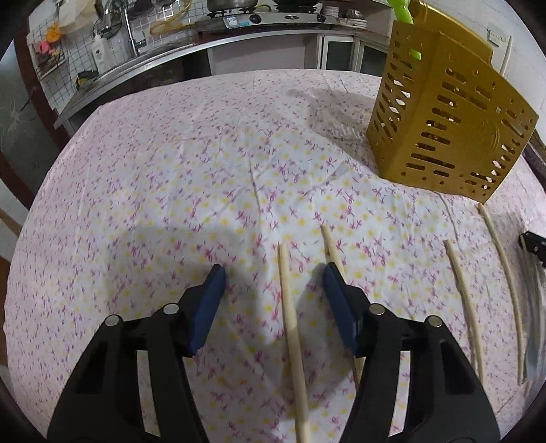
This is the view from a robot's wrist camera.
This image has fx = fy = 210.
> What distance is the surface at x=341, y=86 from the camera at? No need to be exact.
25 centimeters, roughly.
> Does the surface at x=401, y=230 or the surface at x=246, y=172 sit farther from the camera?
I'd go with the surface at x=246, y=172.
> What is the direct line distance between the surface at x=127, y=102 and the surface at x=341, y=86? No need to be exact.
About 36 centimeters.
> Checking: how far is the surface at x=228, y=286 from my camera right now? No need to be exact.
Its depth is about 12 centimeters.
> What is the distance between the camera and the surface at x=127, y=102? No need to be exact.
The camera is 26 centimeters from the surface at x=127, y=102.
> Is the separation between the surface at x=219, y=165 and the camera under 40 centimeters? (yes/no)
yes
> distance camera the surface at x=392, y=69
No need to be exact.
Somewhere near 12 centimeters.
